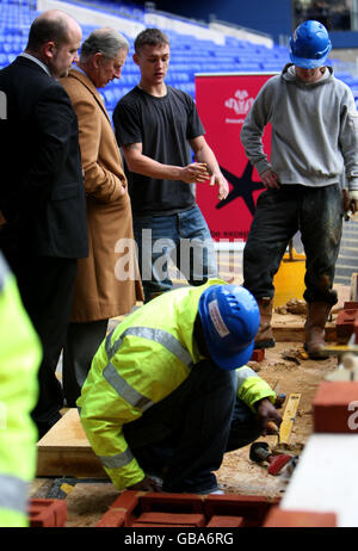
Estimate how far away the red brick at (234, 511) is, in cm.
572.1
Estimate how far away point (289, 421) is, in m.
7.946
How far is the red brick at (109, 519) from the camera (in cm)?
542.9
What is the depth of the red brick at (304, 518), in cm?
334.7
